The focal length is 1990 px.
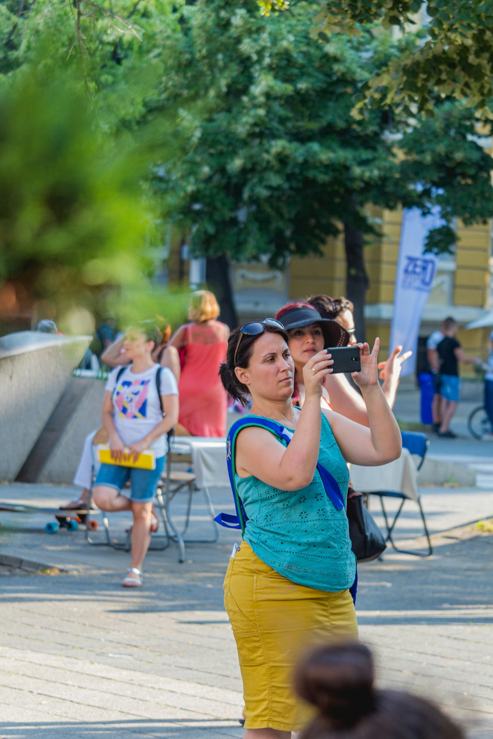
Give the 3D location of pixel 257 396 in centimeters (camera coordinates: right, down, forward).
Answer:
(4, 9, 678)

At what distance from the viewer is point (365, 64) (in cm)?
3619

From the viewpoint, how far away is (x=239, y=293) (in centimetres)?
5494

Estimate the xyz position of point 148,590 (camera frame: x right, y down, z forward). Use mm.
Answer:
(-669, 1505, 13523)

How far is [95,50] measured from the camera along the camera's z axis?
2051mm

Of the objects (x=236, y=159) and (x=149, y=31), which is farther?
(x=236, y=159)

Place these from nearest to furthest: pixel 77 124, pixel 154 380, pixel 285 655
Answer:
pixel 77 124
pixel 285 655
pixel 154 380

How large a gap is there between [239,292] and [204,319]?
52923 millimetres

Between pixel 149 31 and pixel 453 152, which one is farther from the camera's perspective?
pixel 453 152

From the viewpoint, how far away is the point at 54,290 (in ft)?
6.31

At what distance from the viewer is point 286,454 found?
6.14 metres

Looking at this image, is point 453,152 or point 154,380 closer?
point 154,380

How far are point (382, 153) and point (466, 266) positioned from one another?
2044cm

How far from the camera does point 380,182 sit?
3684cm

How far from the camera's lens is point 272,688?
630 cm

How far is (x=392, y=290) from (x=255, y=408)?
47.9 metres

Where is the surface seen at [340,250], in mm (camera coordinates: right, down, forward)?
(2607, -3288, 54875)

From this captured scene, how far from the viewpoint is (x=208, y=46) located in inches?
1367

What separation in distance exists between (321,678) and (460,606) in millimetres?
11375

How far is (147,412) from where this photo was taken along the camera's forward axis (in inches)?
571

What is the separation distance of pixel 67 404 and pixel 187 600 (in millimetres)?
10094

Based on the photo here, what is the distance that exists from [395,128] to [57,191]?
118ft

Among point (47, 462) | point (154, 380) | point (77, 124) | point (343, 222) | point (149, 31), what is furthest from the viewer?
point (343, 222)
